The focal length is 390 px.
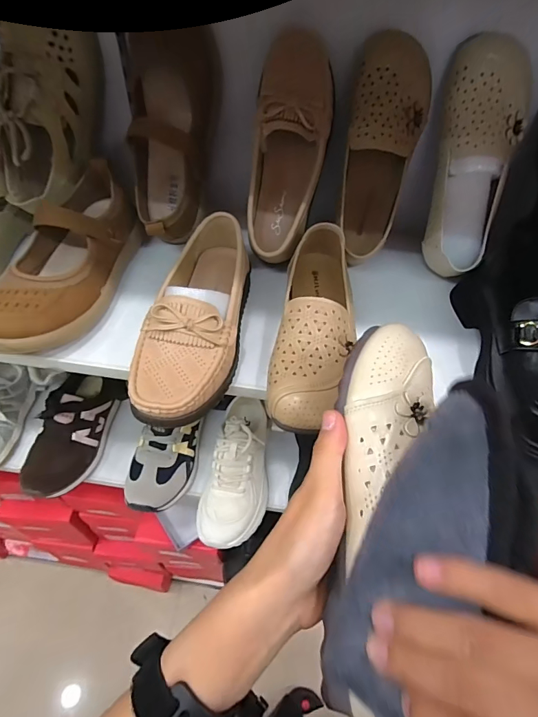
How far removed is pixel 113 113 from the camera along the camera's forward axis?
0.48 metres

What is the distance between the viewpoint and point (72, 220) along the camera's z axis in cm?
39.9

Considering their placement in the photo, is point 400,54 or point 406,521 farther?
point 400,54

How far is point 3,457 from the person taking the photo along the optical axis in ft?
2.08

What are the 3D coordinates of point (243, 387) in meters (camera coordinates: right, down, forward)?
(-0.025, 0.028, 0.383)

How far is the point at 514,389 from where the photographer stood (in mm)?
357

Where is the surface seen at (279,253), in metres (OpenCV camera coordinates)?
(0.012, -0.117, 0.438)

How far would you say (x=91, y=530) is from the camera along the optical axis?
938mm

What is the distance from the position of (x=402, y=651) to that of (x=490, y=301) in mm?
357

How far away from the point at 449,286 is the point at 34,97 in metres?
0.51

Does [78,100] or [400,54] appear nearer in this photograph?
[400,54]

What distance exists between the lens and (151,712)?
7.69 inches

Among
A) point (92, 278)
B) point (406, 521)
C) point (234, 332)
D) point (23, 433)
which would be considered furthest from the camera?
point (23, 433)

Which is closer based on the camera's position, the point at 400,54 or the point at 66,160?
the point at 400,54

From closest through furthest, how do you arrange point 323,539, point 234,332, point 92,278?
point 323,539, point 234,332, point 92,278

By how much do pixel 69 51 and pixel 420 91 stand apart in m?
0.37

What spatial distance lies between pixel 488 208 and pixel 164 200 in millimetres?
382

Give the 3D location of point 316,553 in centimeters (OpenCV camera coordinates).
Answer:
(2.5, 10.3, 20.6)

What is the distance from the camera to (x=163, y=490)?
58.1 cm

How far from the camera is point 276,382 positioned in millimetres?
334

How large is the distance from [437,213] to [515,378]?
0.691 ft

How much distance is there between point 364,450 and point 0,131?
493 mm

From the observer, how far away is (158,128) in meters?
0.41
